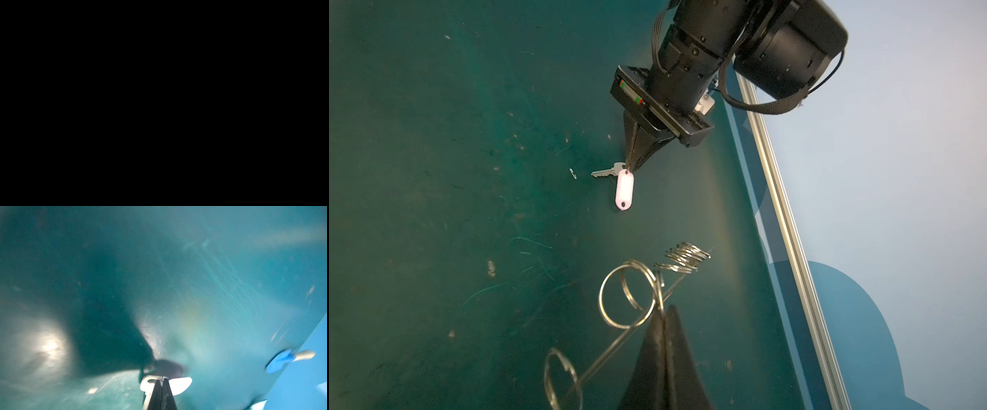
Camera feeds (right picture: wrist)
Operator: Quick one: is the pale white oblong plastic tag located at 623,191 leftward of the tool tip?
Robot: Yes.
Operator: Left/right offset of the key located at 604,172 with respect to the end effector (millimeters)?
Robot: Left by 65 millimeters.
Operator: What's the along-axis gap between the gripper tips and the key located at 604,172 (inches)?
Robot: Approximately 7.9 inches.
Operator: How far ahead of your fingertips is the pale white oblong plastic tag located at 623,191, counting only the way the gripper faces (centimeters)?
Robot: Approximately 19.2 centimeters.
